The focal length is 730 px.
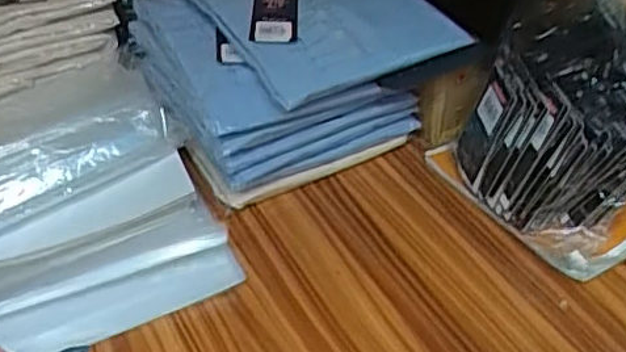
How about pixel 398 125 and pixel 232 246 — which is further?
pixel 398 125

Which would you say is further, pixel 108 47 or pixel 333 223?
pixel 108 47

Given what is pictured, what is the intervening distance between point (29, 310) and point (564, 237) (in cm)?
48.4

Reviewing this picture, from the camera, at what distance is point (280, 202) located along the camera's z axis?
0.740 meters

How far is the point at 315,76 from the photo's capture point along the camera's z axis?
663 mm

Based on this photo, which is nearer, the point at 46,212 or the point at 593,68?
the point at 593,68

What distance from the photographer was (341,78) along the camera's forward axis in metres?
0.676

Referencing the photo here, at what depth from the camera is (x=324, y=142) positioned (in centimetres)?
73.3

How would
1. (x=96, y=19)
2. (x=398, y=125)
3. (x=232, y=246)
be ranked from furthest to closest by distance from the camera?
(x=96, y=19)
(x=398, y=125)
(x=232, y=246)

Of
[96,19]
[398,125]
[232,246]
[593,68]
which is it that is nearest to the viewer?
[593,68]

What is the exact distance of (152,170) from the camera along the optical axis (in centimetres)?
73.3

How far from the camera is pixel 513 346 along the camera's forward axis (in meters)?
0.599

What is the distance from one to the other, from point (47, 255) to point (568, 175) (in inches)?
18.68

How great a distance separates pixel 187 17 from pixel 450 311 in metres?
0.403

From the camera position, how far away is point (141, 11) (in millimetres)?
823

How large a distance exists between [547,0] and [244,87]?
0.285 meters

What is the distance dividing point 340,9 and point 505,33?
16.6 cm

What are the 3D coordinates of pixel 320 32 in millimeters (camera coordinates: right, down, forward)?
(8, -141, 713)

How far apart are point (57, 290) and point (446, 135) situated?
432 millimetres

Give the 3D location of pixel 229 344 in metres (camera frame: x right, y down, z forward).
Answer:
(-0.071, 0.142, 0.612)

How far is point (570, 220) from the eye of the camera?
666 mm

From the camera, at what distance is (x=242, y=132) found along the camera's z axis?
66.8cm

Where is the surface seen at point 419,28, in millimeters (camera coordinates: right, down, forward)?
(104, -145, 721)
